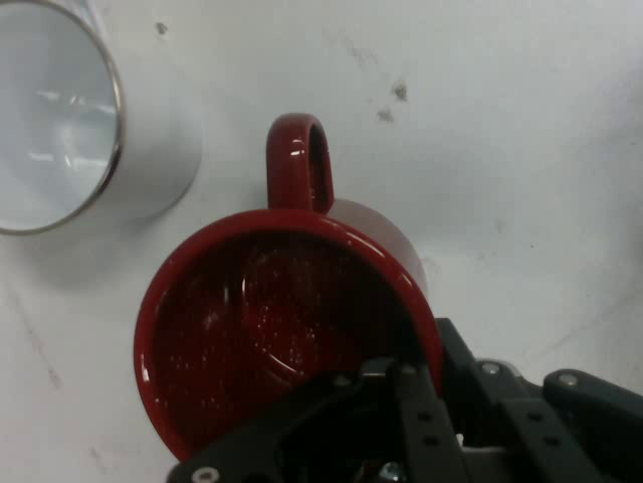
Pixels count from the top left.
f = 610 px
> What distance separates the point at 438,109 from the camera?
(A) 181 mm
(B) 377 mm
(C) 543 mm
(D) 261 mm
D
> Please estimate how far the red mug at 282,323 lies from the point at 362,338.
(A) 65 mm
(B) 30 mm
B
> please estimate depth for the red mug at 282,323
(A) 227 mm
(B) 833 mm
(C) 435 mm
A
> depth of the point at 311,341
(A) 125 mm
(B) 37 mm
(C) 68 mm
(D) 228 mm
D
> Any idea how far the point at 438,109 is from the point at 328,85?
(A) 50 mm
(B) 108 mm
A
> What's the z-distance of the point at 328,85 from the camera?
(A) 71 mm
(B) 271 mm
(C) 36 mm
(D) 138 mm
B
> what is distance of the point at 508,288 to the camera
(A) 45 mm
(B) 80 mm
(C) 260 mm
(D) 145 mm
C
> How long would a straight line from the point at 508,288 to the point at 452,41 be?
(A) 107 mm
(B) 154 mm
A
